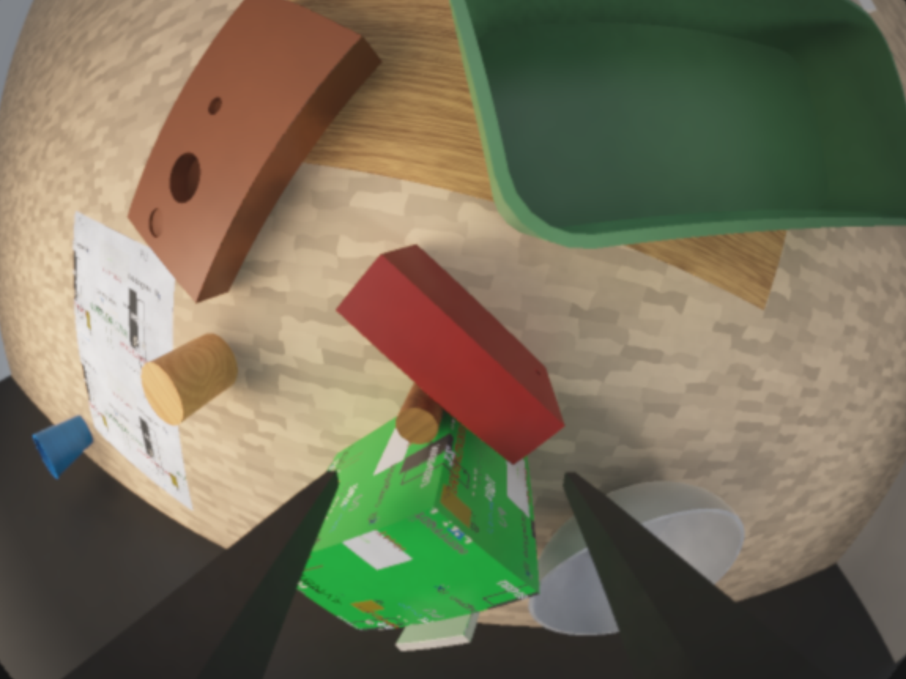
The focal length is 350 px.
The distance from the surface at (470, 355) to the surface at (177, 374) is 17.3 centimetres.
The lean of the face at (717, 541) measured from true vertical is 18°.
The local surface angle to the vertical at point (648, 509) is 5°.
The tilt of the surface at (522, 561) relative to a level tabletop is 90°.
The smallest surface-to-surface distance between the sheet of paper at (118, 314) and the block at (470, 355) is 16.6 centimetres.
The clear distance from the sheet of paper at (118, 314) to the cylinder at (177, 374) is 3.1 centimetres.
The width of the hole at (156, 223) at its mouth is 1.9 centimetres.
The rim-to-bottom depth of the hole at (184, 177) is 1.6 centimetres.
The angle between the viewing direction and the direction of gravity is 20°.
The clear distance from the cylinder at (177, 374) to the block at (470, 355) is 12.6 centimetres.
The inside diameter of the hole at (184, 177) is 3.0 centimetres.
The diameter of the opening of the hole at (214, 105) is 1.1 centimetres.
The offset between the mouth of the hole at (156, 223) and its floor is 0.3 centimetres.
